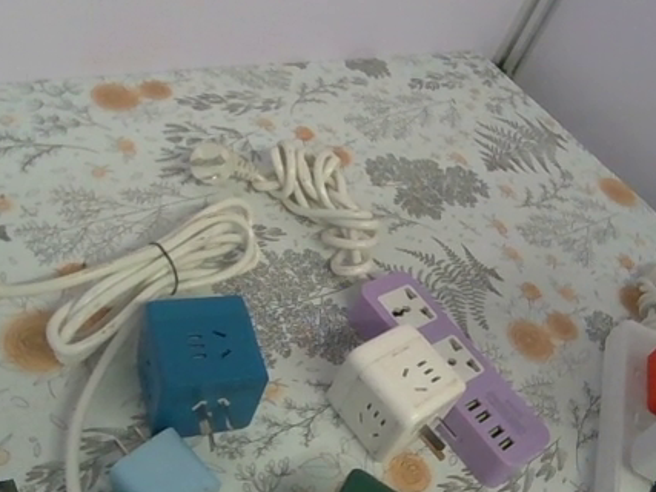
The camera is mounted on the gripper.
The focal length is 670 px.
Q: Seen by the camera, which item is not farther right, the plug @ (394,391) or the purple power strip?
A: The plug.
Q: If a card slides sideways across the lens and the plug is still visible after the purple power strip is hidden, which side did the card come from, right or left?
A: Right.
